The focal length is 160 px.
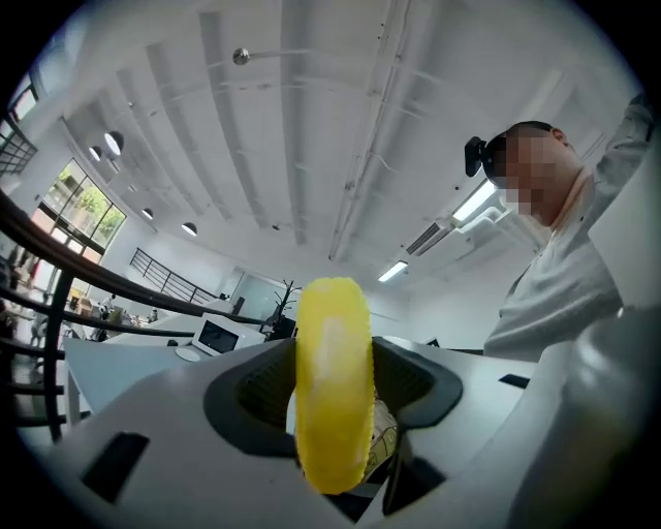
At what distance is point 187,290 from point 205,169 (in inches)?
152.31

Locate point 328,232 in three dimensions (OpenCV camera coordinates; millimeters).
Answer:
(-84, -848, 4273)

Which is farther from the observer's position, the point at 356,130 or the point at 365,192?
the point at 365,192

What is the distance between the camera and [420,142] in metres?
1.553

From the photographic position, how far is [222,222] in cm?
526.5

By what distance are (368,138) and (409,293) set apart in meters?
4.768

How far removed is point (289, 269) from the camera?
4.945 metres

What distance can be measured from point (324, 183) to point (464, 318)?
4010 millimetres

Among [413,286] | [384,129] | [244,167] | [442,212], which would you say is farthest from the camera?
[413,286]

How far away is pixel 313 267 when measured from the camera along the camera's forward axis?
504.7 cm

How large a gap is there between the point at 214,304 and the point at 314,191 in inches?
135.64

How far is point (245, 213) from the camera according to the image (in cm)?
464.5

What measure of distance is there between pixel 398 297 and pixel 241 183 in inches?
223.03

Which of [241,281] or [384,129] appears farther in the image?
[241,281]

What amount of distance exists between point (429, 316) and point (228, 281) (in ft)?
22.222

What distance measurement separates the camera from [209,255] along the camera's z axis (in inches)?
186.57

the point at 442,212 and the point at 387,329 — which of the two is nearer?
the point at 442,212

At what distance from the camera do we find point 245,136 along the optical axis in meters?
2.310

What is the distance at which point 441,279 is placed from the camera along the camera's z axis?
3.534 meters

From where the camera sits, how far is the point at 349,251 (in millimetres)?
4539

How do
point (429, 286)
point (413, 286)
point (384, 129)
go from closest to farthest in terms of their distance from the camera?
point (384, 129)
point (429, 286)
point (413, 286)

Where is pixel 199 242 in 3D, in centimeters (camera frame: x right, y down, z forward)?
(-501.5, -80.4, 485.6)

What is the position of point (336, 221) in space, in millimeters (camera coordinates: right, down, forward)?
(95, -945, 3441)
